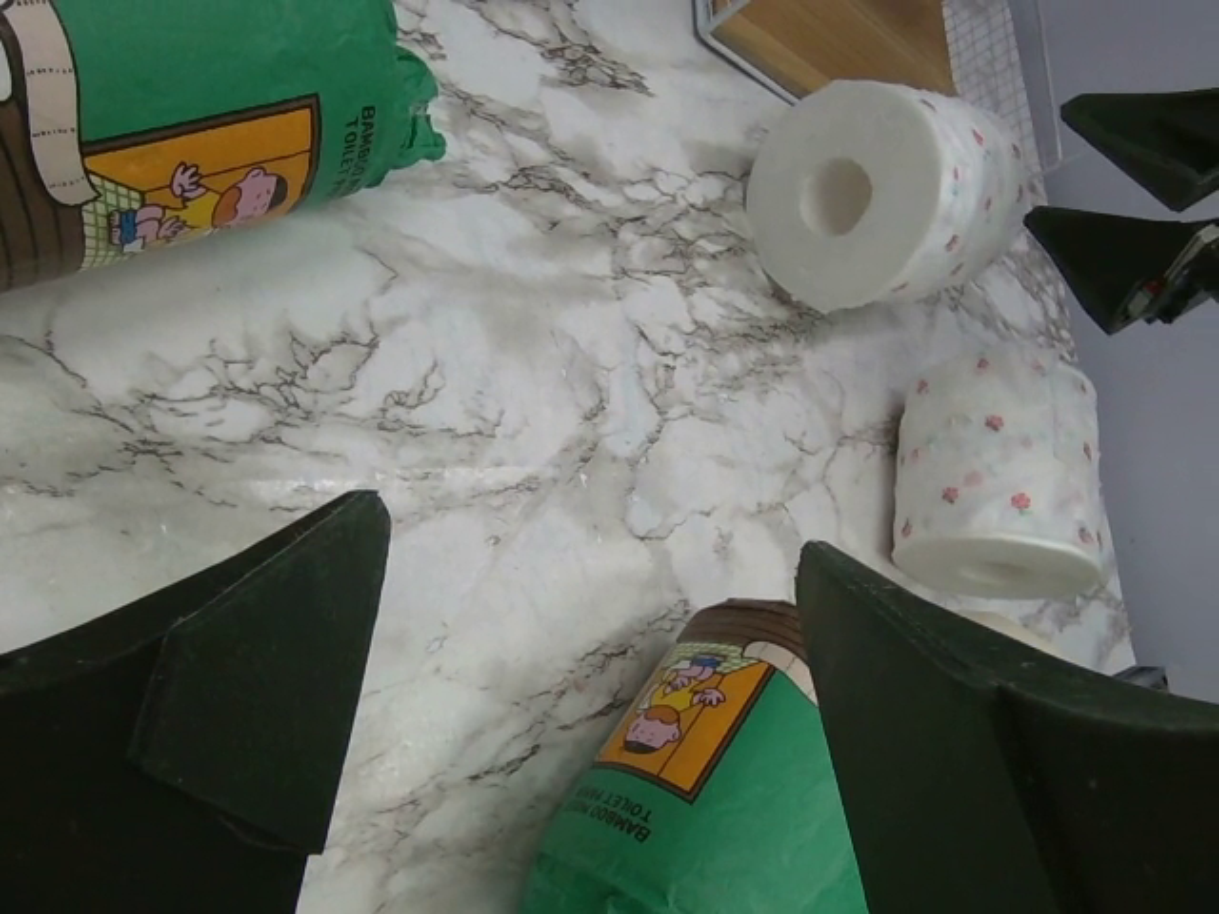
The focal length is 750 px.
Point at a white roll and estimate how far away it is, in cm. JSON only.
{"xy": [886, 189], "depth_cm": 35.8}
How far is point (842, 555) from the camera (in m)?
0.136
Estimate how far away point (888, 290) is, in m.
0.380
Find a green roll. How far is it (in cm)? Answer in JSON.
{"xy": [162, 122], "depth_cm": 15.6}
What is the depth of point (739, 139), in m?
0.428
